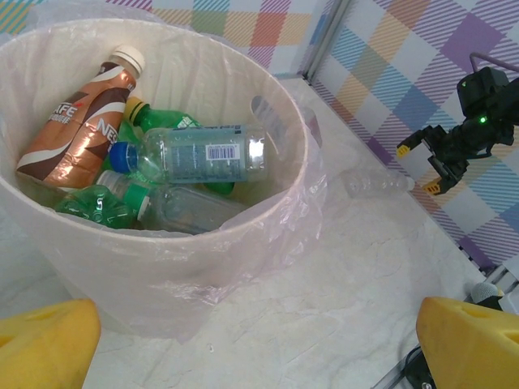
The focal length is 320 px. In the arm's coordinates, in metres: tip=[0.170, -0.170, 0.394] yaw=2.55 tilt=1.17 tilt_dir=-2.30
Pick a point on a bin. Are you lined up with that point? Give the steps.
Bin: at (276, 219)
Spot straight below the gripper: below the picture
Offset right in the picture: about 0.042 m
Offset up in the picture: about 0.099 m
Picture right, in the arm's axes = (cos(yaw), sin(yaw)) = (cos(2.55), sin(2.55)) = (-0.830, 0.558)
Picture up, in the arm's axes = (-sin(yaw), cos(yaw)) = (-0.558, -0.830)
Move = offset right * picture right + offset up * picture up = 0.042 * (-0.830, 0.558) + 0.099 * (-0.558, -0.830) = (-0.090, -0.059) m
Target = tip + move = (0.170, -0.170) + (-0.090, -0.059) = (0.080, -0.229) m
Distance to move = sqrt((-0.090)^2 + (-0.059)^2) = 0.108 m
Lined up (within 0.02 m)? 0.108 >= 0.02, so no
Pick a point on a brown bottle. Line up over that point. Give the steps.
Brown bottle: at (77, 121)
Spot straight below the gripper: below the picture
Offset right in the picture: about -0.126 m
Offset up in the picture: about 0.201 m
Picture right, in the arm's axes = (cos(yaw), sin(yaw)) = (cos(2.55), sin(2.55)) = (-0.830, 0.558)
Picture up, in the arm's axes = (-sin(yaw), cos(yaw)) = (-0.558, -0.830)
Move = offset right * picture right + offset up * picture up = -0.126 * (-0.830, 0.558) + 0.201 * (-0.558, -0.830) = (-0.008, -0.237) m
Target = tip + move = (0.170, -0.170) + (-0.008, -0.237) = (0.162, -0.407) m
Distance to move = sqrt((-0.008)^2 + (-0.237)^2) = 0.237 m
Lined up before the move (within 0.02 m)? 0.237 >= 0.02, so no
